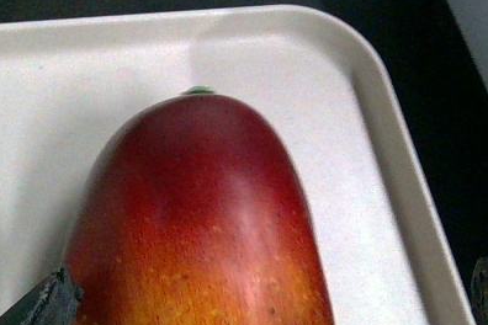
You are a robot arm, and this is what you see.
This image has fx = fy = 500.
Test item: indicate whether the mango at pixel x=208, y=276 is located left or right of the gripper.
left

